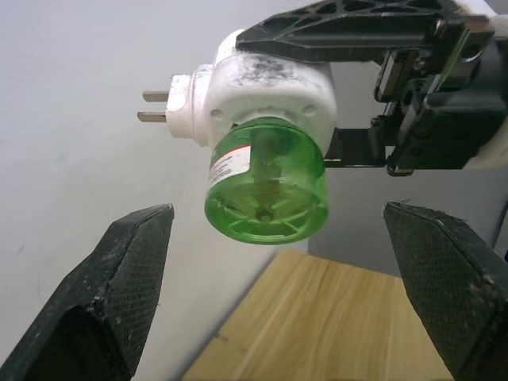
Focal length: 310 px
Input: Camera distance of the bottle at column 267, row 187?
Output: 9.5 centimetres
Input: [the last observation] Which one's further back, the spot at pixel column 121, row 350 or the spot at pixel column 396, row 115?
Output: the spot at pixel column 396, row 115
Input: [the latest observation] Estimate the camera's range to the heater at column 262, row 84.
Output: 10.4 centimetres
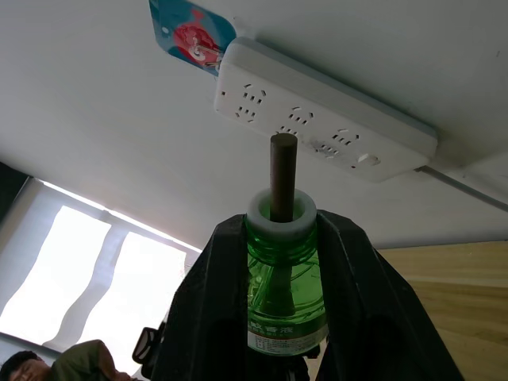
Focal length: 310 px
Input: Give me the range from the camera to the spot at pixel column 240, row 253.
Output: 7.3 centimetres
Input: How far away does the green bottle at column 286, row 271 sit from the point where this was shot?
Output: 9.3 centimetres
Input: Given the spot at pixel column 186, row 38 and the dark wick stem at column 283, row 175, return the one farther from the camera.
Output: the spot at pixel column 186, row 38
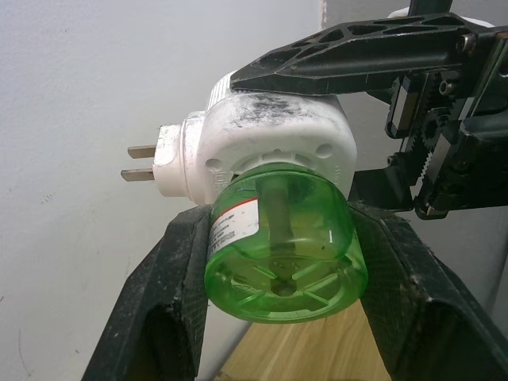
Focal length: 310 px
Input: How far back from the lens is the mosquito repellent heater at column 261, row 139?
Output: 9.3 centimetres
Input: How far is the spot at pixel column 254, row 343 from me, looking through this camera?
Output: 39.4 centimetres
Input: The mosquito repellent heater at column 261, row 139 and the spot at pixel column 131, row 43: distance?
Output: 19.7 centimetres
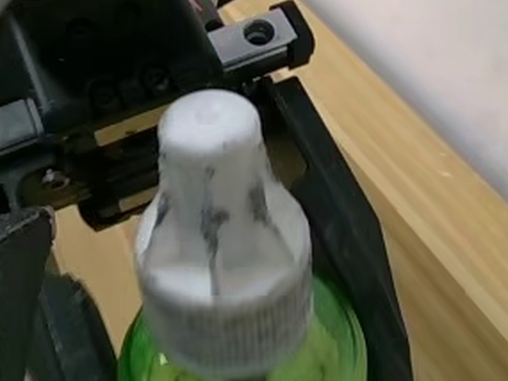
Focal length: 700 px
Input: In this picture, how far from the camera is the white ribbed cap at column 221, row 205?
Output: 9.5 centimetres
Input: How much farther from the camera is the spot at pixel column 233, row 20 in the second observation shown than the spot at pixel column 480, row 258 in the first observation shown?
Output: 14.7 centimetres
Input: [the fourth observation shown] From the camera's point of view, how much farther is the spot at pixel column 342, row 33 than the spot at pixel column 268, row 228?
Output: 40.6 centimetres
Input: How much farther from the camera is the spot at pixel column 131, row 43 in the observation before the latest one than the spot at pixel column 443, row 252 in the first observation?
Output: 16.5 centimetres
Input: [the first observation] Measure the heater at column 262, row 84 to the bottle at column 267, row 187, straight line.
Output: 3.5 centimetres
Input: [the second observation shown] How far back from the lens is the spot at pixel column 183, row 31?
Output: 23.1 centimetres
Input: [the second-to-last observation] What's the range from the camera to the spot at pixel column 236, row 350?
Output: 38.9 centimetres
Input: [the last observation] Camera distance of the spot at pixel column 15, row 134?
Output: 13.1 centimetres
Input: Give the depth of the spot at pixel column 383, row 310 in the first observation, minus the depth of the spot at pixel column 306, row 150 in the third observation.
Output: 30.1 centimetres
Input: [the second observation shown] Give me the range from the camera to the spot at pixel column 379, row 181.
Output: 27.8 centimetres
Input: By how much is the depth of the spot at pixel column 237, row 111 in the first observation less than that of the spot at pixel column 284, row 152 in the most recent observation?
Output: 4.0 centimetres
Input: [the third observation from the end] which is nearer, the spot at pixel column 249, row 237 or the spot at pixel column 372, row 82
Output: the spot at pixel column 249, row 237
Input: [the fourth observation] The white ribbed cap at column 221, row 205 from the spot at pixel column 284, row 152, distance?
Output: 5.5 centimetres
